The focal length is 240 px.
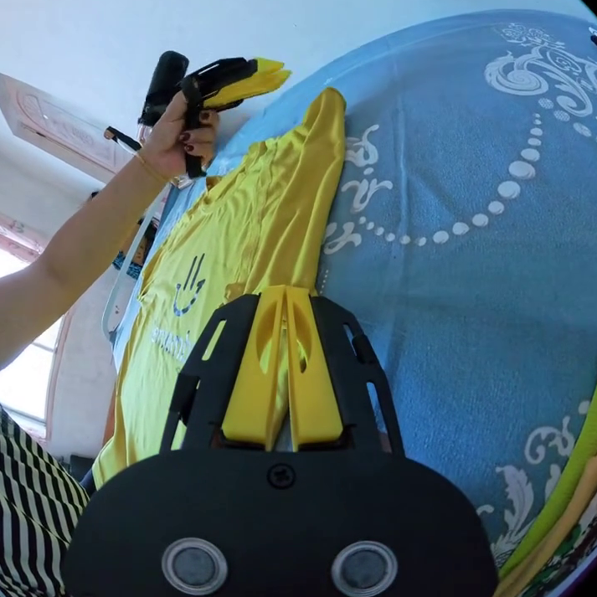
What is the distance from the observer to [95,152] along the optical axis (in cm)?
150.7

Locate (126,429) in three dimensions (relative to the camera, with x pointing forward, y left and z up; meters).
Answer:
(0.514, 0.498, -0.390)

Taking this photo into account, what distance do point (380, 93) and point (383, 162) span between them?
19.5 centimetres

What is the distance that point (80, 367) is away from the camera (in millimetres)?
2753

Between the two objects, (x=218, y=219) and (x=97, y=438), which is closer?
(x=218, y=219)

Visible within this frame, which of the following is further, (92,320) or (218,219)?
(92,320)

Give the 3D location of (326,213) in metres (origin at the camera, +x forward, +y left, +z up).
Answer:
(0.277, -0.035, 0.103)

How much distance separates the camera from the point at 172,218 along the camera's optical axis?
3.676 ft

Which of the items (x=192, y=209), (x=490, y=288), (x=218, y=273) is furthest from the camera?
(x=192, y=209)

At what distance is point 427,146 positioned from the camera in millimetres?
212

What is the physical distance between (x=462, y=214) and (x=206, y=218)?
2.140 feet

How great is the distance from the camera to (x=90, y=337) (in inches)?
113.14

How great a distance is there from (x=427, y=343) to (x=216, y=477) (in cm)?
16.0

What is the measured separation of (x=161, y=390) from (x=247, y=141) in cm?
79.6

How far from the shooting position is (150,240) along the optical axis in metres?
2.695

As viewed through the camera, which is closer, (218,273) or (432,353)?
(432,353)

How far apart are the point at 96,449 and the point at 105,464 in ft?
15.129

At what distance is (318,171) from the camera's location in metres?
0.311

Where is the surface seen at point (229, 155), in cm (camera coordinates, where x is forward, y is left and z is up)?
(77.0, 25.3, 54.1)

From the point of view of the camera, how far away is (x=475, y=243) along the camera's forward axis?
0.153 metres

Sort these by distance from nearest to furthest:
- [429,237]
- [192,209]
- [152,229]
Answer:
[429,237] < [192,209] < [152,229]

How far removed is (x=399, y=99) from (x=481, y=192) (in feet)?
0.776

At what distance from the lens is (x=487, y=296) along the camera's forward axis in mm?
136
